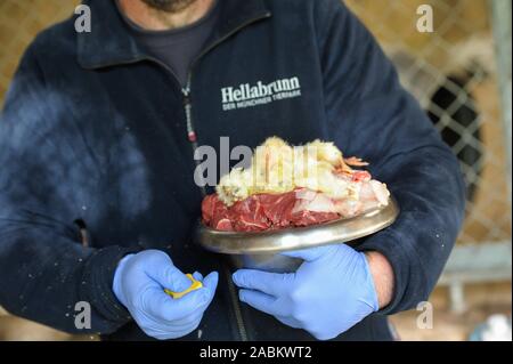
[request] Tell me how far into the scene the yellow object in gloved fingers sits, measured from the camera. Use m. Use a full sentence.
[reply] The scene depth at the yellow object in gloved fingers is 1.40 m.
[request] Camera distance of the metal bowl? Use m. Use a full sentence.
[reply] In this image, the depth of the metal bowl is roughly 1.31 m.
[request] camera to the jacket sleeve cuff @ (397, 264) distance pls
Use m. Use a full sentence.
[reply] Seen from the camera, the jacket sleeve cuff @ (397, 264) lies at a depth of 1.44 m.
